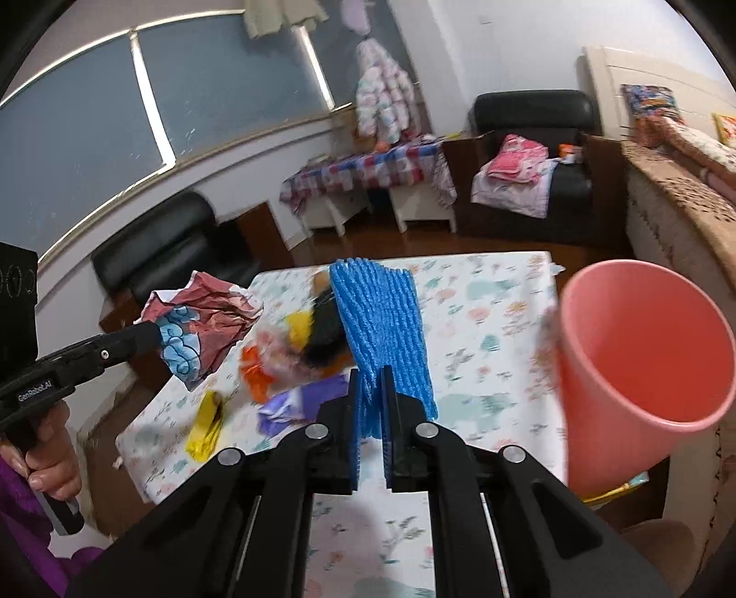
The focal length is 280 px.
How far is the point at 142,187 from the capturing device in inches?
45.51

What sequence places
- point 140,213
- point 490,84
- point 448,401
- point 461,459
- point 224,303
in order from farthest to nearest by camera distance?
point 490,84, point 140,213, point 448,401, point 224,303, point 461,459

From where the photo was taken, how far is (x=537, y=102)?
113.4 centimetres

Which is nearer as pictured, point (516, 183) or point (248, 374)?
point (248, 374)

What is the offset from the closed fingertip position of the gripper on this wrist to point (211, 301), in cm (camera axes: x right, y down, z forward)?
(-10.4, -3.8, 3.6)

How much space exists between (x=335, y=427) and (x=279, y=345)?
0.20 metres

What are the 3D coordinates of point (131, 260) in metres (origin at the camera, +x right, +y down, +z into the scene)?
(-1.258, -0.229, 1.093)

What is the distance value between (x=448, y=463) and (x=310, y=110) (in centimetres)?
269.1

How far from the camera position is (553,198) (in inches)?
40.17

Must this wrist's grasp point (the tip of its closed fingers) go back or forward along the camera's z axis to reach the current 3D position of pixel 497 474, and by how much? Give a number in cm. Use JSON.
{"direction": "back", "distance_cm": 6.6}

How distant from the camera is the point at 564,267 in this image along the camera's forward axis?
39.88 inches

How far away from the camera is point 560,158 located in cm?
108.7

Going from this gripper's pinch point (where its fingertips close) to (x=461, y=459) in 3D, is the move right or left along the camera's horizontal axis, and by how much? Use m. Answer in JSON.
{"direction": "right", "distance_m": 0.024}

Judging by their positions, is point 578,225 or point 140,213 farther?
point 140,213

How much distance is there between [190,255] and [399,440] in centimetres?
157.7

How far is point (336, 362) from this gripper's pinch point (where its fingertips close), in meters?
0.14

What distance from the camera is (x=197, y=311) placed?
0.522 ft

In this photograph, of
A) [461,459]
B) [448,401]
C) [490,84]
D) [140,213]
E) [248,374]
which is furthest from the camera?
[490,84]

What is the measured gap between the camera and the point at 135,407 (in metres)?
1.10

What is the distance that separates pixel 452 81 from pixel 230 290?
2.03 meters

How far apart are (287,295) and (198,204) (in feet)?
4.43

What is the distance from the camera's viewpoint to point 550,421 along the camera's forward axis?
167 mm

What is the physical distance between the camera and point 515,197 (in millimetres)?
1107

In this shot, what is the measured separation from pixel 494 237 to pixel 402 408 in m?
1.48

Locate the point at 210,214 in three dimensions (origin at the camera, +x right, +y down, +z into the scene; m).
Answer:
(-0.923, -0.518, 1.412)

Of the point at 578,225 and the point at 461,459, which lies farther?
the point at 578,225

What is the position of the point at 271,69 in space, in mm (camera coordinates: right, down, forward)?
(-796, -1902, 1617)
